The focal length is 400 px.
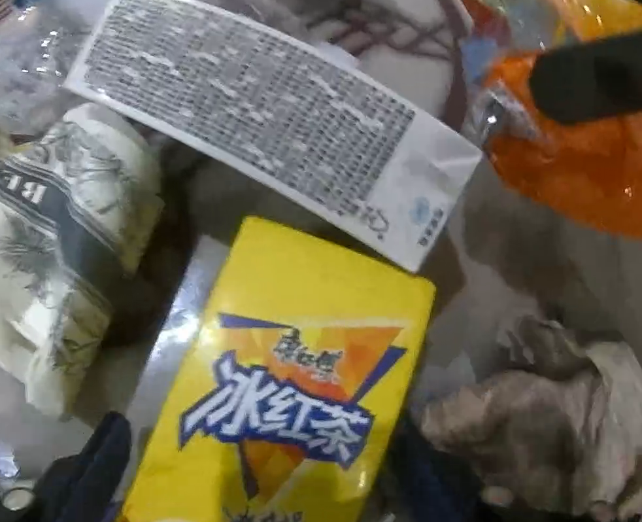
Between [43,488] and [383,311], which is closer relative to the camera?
[43,488]

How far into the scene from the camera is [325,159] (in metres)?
0.097

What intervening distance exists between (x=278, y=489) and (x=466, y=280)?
0.102m

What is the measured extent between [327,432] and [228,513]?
29 mm

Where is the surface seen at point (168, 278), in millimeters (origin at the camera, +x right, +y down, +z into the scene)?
(-52, 6, 132)

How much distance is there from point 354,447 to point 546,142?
0.291ft

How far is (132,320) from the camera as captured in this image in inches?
4.91

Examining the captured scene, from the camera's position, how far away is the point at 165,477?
0.075 meters

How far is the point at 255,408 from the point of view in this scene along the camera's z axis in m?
0.084

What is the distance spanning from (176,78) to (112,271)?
57mm

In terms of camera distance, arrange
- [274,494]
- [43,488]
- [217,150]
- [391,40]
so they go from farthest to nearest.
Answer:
1. [391,40]
2. [217,150]
3. [274,494]
4. [43,488]

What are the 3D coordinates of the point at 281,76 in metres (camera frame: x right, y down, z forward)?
(-0.008, -0.047, 0.093)

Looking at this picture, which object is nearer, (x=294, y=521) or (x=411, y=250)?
(x=294, y=521)

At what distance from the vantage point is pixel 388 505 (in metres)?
0.112

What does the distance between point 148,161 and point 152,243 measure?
0.038 m

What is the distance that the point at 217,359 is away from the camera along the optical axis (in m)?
0.087

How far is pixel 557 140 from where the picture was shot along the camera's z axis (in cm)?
8.4

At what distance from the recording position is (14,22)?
0.615ft

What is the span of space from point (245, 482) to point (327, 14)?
22.2 centimetres

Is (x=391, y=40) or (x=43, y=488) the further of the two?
(x=391, y=40)

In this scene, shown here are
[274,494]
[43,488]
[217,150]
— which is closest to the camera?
[43,488]

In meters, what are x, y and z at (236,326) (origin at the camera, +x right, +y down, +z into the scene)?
(-0.019, 0.015, 0.090)

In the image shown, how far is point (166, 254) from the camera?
0.135 metres
